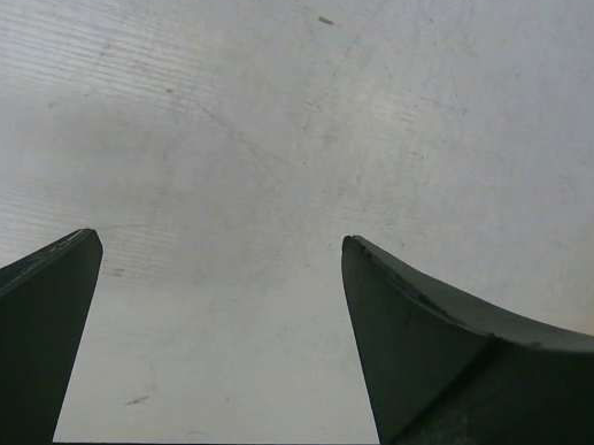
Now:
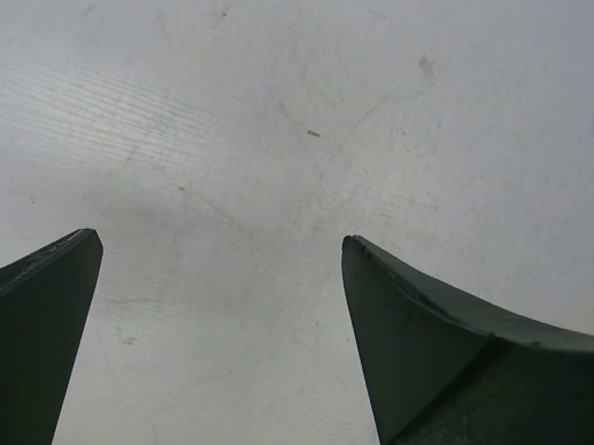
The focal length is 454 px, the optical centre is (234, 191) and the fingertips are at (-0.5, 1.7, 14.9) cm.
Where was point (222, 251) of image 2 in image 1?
[220, 165]
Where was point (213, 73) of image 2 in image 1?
out of view
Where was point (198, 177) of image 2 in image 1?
[188, 77]
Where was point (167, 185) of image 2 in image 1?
[151, 87]
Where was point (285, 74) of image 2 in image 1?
out of view
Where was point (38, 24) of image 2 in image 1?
out of view
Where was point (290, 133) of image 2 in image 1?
[298, 21]
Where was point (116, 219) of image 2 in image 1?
[92, 129]
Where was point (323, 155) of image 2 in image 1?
[337, 49]
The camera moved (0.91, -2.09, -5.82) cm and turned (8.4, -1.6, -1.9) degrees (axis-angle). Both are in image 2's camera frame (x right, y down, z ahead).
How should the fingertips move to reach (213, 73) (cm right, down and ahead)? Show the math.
Same point in image 1: out of view, so can't triangulate
Depth ~ 36.7 cm
Right of the camera = (x - centre x) * depth / focal length = (213 - 234) * 36.7 / 454 = -1.7 cm
Down from the camera = (y - centre y) * depth / focal length = (73 - 191) * 36.7 / 454 = -9.5 cm
Offset = (right, down, depth) - fingertips = (-1.7, -9.5, 36.7) - (-0.5, 1.7, 14.9) = (-1.2, -11.2, 21.8) cm
Between the fingers? no
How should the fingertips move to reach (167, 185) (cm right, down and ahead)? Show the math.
Same point in image 1: (151, 87)
Lens distortion: small
Corrected for the turn = (151, 87) rotated by (-8.4, 1.6, 1.9) degrees = (168, 153)
Shift in y = 153 - 185 = -32 px
Pixels from centre = 153 - 191 = -38 px
Depth = (focal length * move down - pixels from centre * move ahead) / shift = (454 * (-2.09) - (-38) * (-5.82)) / (-32) = (-948.86 - 221.16) / (-32) = -1170.02 / (-32) = 36.6 cm
Right of the camera = (x - centre x) * depth / focal length = (167 - 234) * 36.6 / 454 = -5.4 cm
Down from the camera = (y - centre y) * depth / focal length = (185 - 191) * 36.6 / 454 = -0.5 cm
Offset = (right, down, depth) - fingertips = (-5.4, -0.5, 36.6) - (-0.5, 1.7, 14.9) = (-4.9, -2.2, 21.7) cm
Between the fingers? no
